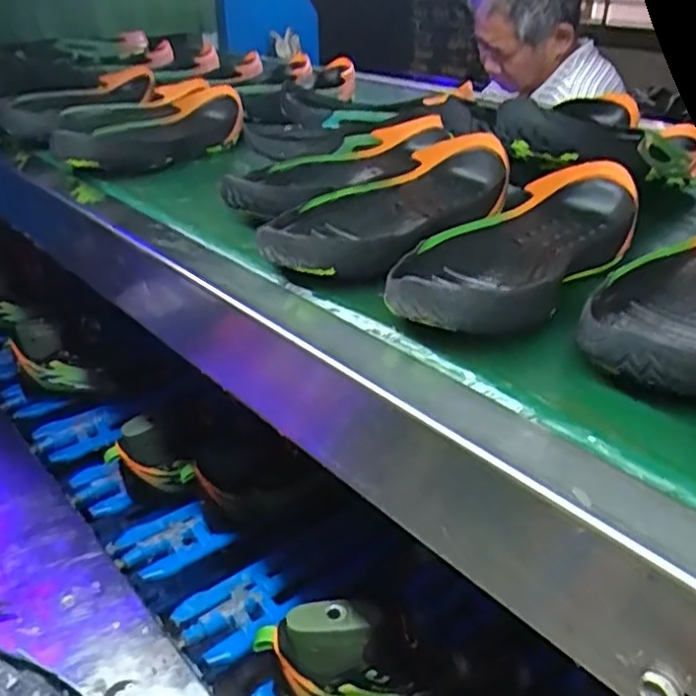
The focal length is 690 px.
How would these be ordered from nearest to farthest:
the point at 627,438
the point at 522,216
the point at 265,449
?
the point at 627,438 → the point at 522,216 → the point at 265,449

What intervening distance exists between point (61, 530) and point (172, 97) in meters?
0.558

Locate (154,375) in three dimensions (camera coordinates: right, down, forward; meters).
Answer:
(-0.306, 0.043, 1.088)

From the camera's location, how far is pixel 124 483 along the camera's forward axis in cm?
90.1

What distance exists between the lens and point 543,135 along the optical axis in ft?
1.694

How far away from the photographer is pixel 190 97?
0.847m

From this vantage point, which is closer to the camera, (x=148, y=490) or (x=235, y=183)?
(x=235, y=183)

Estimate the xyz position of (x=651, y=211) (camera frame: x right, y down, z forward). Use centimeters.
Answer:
(26.7, -12.0, 60.9)

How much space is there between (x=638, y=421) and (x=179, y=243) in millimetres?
362

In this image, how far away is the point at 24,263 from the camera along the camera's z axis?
4.756 feet

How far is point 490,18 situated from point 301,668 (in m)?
1.265

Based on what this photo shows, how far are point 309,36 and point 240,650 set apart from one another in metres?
2.329

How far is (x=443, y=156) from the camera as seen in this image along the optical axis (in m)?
0.599

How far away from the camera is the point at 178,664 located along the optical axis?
0.655m

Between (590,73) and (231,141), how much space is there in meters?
1.065

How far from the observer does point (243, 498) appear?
2.732 feet

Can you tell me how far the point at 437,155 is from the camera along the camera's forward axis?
1.966 ft

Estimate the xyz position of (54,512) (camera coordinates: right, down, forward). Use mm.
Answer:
(-355, 199, 835)

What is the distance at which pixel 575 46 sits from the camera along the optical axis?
1439 millimetres

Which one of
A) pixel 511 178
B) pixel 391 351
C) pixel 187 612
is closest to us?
pixel 391 351

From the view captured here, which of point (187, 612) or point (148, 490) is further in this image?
point (148, 490)

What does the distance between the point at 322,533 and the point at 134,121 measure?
52.9 cm

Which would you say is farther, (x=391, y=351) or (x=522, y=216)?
(x=522, y=216)
